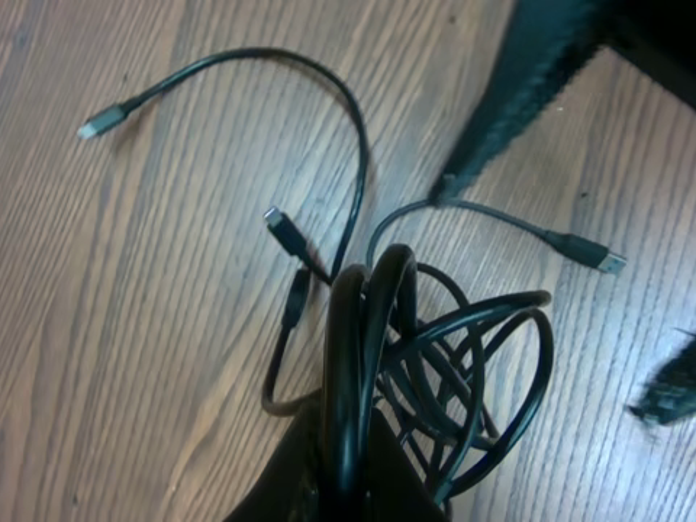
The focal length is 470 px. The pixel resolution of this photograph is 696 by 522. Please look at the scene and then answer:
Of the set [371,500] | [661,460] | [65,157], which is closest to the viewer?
[371,500]

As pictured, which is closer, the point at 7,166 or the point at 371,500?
the point at 371,500

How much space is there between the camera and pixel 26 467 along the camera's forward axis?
0.305 metres

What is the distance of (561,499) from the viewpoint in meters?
0.287

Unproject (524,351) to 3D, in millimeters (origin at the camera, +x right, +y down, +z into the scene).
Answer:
(109, 56, 292)

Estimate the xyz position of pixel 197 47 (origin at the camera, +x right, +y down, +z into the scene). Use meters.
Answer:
(-0.099, -0.142, 0.311)

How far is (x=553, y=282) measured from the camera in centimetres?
29.3

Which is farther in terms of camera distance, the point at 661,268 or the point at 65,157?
the point at 65,157

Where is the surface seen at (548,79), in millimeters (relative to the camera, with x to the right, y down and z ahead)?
(56, -50, 130)

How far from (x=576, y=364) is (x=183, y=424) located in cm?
25.0

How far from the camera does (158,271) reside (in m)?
0.306

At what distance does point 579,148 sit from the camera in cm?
29.5

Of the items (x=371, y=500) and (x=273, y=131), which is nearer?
(x=371, y=500)

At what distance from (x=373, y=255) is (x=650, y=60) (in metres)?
0.186

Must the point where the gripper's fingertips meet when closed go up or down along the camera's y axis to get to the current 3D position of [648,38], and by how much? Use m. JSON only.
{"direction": "up", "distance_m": 0.096}

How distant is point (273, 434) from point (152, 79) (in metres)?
0.245

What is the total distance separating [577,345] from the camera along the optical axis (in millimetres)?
290

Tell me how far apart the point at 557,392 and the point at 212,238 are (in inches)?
9.37

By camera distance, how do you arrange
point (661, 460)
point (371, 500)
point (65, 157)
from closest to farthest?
point (371, 500) → point (661, 460) → point (65, 157)

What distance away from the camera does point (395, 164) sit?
0.301m

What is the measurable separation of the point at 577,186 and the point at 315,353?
0.196 metres

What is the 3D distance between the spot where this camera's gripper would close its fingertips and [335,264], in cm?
20.7

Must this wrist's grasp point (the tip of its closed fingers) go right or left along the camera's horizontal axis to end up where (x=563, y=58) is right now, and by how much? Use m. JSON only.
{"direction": "right", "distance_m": 0.059}

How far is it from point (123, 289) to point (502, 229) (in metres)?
0.246

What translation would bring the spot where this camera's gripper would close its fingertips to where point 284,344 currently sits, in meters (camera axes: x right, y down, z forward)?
(-0.039, 0.019, 0.204)

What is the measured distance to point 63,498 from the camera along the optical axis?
0.994ft

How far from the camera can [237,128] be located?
30.7cm
